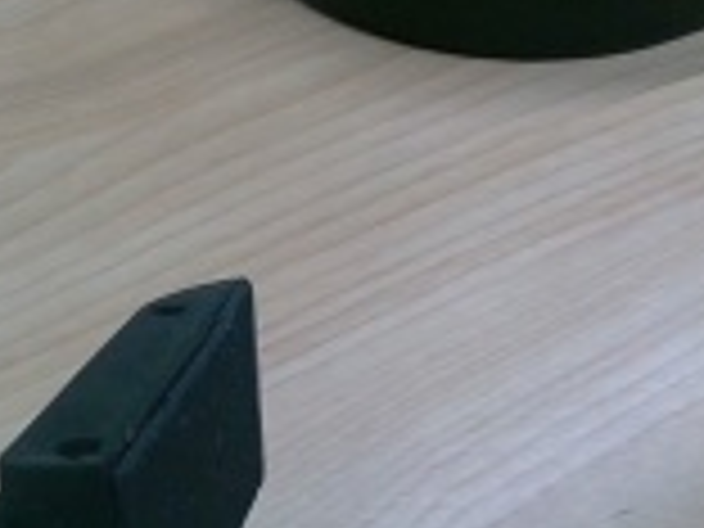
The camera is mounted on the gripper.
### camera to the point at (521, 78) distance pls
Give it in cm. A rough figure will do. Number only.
23

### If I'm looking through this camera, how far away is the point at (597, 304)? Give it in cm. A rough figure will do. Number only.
18

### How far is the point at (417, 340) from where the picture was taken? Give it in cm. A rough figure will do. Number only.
17

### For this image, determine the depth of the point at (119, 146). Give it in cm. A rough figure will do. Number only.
21

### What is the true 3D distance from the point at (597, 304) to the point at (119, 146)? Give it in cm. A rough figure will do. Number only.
11

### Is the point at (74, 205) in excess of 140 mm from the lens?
yes

